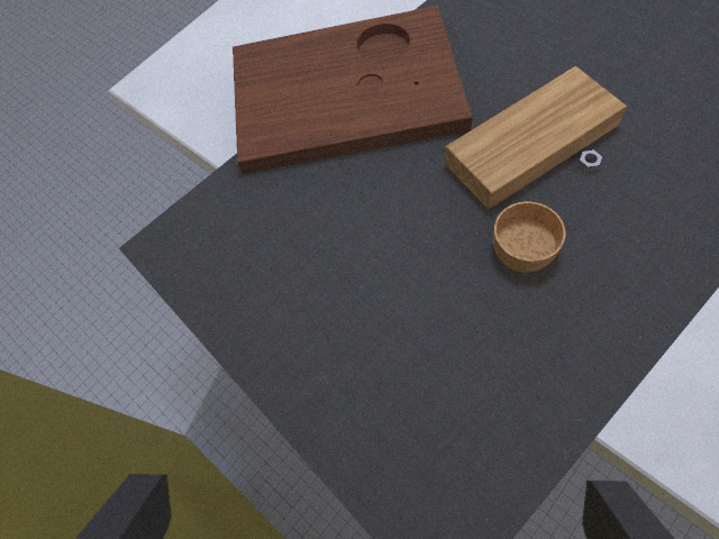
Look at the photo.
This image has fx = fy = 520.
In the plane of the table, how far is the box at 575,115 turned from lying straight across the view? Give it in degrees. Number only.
33

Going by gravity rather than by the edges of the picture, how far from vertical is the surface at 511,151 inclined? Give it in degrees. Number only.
90

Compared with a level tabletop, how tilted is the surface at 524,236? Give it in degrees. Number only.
0

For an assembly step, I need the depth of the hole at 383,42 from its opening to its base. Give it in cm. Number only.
1.2

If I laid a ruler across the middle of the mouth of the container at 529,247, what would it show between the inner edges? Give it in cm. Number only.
4.9

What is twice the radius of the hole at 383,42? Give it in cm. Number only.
5.3

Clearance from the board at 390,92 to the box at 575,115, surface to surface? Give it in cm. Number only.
1.5

